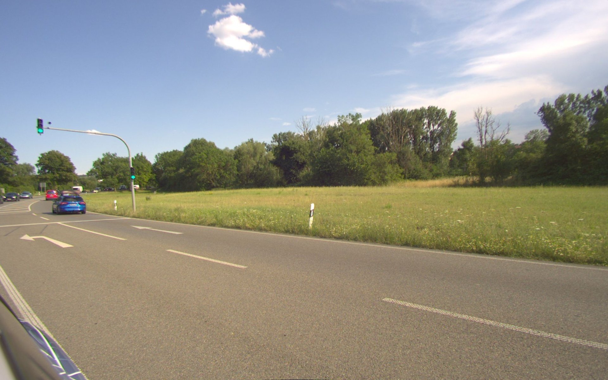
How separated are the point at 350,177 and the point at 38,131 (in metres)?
44.4

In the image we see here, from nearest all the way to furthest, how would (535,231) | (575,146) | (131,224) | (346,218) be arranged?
1. (535,231)
2. (346,218)
3. (131,224)
4. (575,146)

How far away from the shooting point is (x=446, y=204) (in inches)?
580

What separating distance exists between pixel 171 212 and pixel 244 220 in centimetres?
803

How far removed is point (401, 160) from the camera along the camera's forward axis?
73620mm

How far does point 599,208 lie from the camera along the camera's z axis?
460 inches

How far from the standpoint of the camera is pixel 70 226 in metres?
15.3

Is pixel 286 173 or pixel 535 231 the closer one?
pixel 535 231

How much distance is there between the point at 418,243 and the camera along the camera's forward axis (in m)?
8.12

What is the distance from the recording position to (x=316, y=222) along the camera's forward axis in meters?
11.2

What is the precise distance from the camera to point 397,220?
10.4 meters

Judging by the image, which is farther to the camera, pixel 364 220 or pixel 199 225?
pixel 199 225

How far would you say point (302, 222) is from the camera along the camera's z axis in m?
10.9

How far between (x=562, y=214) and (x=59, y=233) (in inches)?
705

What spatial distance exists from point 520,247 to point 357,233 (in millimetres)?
3957

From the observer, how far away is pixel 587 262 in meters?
5.89

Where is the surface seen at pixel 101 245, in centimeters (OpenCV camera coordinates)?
(-572, 159, 916)

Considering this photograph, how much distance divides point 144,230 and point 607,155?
42.1 meters

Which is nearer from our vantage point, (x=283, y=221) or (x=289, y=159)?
(x=283, y=221)

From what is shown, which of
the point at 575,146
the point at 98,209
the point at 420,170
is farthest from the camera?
the point at 420,170

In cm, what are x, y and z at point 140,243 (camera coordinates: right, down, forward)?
(-469, 156, 932)

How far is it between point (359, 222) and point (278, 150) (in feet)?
222

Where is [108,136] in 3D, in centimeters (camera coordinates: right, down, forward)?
(-1313, -353, 2172)
